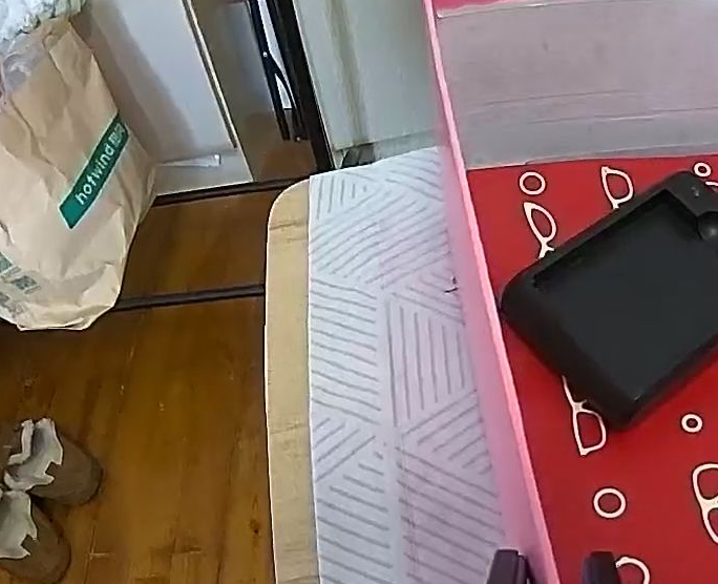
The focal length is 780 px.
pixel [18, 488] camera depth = 102 centimeters
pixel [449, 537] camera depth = 23 centimeters
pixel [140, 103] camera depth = 124 centimeters
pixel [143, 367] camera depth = 117 centimeters
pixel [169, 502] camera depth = 102 centimeters
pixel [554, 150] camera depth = 30 centimeters
